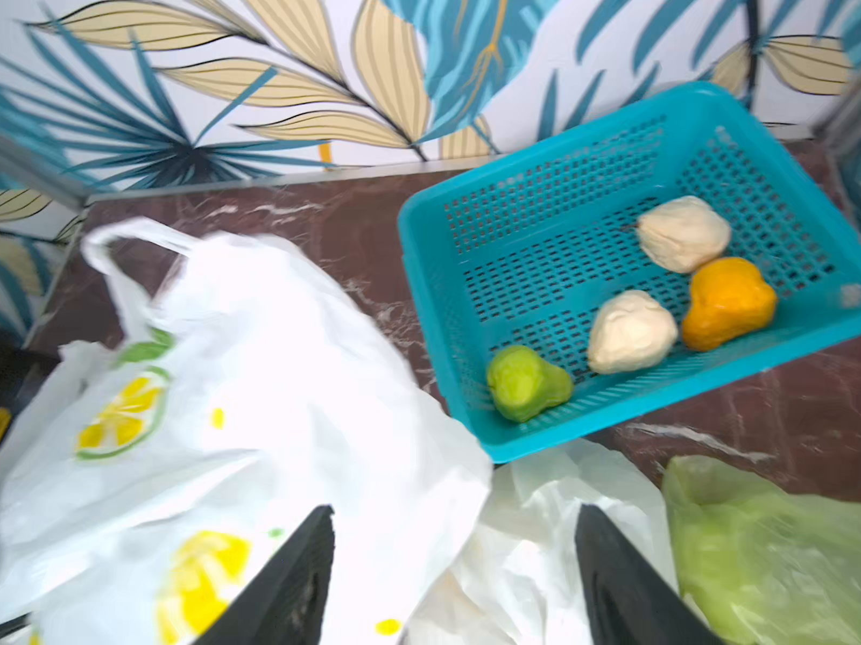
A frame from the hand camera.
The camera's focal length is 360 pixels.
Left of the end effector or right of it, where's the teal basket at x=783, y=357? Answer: Right
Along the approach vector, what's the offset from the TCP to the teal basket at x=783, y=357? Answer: 0.173 metres
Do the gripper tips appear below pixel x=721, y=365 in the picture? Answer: Yes
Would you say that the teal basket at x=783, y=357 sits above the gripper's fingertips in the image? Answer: Yes
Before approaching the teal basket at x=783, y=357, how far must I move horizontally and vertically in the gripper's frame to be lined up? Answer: 0.249 metres right and 0.060 metres down
